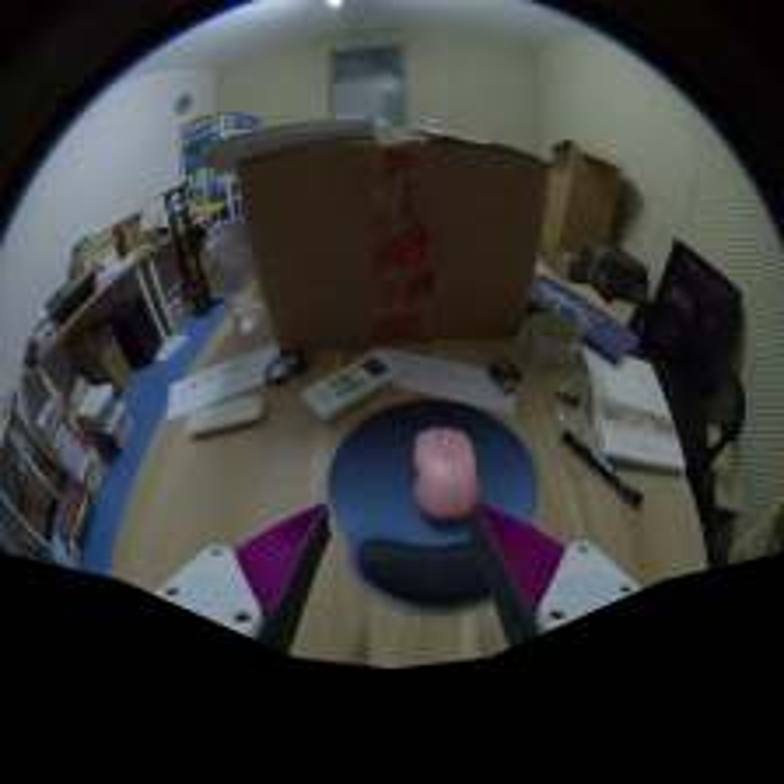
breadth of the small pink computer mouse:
0.057 metres
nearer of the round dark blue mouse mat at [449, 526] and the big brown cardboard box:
the round dark blue mouse mat
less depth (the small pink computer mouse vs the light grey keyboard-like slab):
the small pink computer mouse
